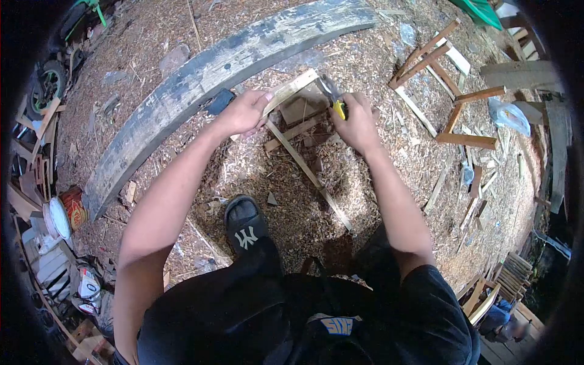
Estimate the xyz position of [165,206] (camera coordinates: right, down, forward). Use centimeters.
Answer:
(-17.5, 2.5, 20.8)

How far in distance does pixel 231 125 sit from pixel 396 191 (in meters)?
0.312

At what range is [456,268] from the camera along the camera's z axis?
0.637m

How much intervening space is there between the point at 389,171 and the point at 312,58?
348mm

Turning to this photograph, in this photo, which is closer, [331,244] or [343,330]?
[343,330]

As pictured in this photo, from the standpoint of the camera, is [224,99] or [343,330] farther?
[224,99]

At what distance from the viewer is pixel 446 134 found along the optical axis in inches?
15.68

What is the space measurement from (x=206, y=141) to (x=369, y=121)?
29.8 cm

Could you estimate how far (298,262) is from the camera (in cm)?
52.2

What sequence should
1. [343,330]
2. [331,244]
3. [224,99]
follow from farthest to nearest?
[331,244] → [224,99] → [343,330]

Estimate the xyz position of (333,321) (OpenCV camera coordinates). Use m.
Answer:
(0.054, 0.188, 0.211)

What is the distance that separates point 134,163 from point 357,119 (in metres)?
0.594

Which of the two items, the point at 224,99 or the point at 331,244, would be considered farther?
the point at 331,244

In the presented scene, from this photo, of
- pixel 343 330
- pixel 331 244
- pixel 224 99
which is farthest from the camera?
pixel 331 244

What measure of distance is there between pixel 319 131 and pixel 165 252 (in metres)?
0.406

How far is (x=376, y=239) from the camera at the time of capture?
0.525 m

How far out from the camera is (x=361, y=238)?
532 mm

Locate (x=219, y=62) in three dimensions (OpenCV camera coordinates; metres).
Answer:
(-0.168, -0.282, 0.324)

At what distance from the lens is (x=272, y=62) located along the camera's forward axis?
15.25 inches

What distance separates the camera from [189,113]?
38.7 cm

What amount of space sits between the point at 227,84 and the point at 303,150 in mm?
248

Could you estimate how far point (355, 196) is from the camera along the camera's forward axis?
48.4 cm

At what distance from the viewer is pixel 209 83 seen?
0.336m
